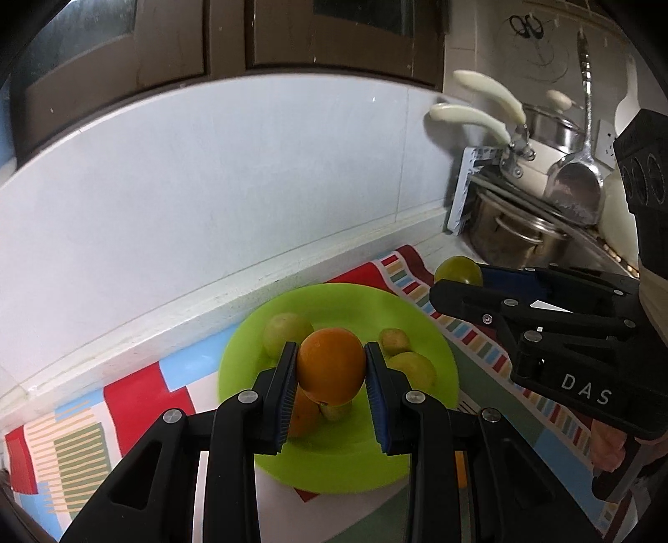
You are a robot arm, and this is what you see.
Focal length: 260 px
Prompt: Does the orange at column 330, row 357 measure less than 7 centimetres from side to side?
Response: Yes.

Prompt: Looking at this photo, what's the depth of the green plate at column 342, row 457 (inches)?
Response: Roughly 6.5 inches.

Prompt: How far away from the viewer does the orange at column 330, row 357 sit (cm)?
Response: Roughly 9.8 centimetres.

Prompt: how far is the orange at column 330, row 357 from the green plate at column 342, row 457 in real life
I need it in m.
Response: Roughly 0.126 metres.

